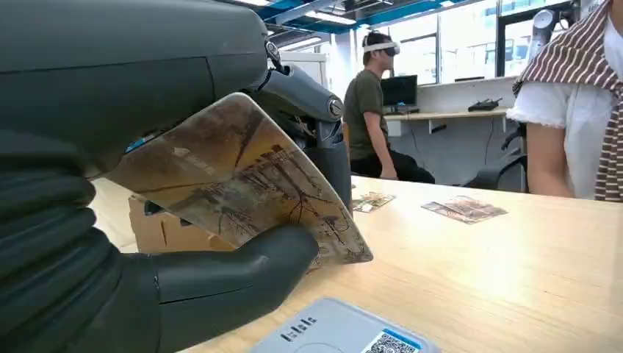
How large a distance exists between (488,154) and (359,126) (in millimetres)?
999

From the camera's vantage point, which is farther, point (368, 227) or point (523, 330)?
point (368, 227)

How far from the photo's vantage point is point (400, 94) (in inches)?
97.15

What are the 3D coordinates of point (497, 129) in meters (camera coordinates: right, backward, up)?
(1.235, -2.125, 0.338)

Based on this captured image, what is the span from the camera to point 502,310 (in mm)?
220

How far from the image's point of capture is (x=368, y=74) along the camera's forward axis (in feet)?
6.086

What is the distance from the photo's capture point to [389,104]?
8.224 ft

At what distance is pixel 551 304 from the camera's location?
0.223 m

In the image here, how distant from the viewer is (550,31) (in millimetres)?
1398

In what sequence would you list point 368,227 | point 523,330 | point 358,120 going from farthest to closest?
point 358,120 > point 368,227 > point 523,330

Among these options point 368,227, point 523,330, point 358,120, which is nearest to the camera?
point 523,330

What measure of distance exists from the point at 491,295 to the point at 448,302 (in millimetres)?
35

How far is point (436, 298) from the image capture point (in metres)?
0.241

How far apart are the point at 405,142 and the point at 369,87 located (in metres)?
0.753

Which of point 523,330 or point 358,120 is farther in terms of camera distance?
point 358,120

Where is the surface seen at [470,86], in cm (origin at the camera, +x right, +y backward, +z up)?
(109.8, -222.2, 65.5)

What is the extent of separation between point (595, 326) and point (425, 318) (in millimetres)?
104

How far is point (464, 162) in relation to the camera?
7.458ft

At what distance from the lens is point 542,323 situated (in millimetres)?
204

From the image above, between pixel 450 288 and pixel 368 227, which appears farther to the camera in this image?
pixel 368 227

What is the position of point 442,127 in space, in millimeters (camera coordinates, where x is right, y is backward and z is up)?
(926, -2295, 374)

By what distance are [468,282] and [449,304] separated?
0.114ft

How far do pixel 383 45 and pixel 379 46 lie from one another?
2.1 centimetres
